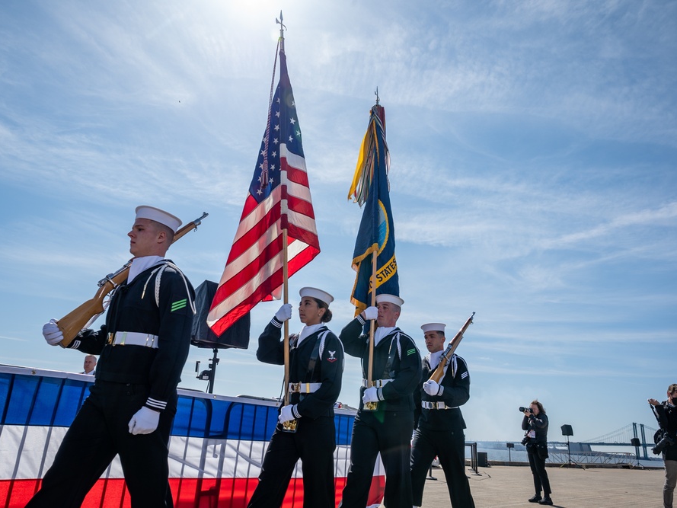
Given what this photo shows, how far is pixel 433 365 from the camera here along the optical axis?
732 cm

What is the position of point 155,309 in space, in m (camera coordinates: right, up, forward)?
(-1.27, -0.39, 3.95)

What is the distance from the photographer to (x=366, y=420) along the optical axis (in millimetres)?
5713

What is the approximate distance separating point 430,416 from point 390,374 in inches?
43.9

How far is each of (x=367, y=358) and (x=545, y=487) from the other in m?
6.37

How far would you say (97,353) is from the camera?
428 centimetres

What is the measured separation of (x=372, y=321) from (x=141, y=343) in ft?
9.05

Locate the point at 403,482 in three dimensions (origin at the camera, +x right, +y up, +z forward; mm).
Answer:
(636, -2245, 5563)

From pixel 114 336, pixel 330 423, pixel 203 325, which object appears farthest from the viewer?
pixel 203 325

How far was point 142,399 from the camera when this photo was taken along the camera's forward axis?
144 inches

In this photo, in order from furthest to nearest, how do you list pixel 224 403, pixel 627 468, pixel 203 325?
1. pixel 627 468
2. pixel 203 325
3. pixel 224 403

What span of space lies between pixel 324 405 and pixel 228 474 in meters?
2.09

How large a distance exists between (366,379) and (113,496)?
2694 millimetres

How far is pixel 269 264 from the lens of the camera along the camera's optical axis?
5.99 m

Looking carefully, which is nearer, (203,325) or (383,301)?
(383,301)

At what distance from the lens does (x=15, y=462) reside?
4.87 metres

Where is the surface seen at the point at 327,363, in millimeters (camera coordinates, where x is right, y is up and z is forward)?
(-98, -1012, 5227)

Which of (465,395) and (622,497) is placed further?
(622,497)

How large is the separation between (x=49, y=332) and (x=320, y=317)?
2539 mm

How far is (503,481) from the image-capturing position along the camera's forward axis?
15486 millimetres

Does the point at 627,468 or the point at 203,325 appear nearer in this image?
the point at 203,325

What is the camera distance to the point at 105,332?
4.42 metres

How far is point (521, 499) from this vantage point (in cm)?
1086
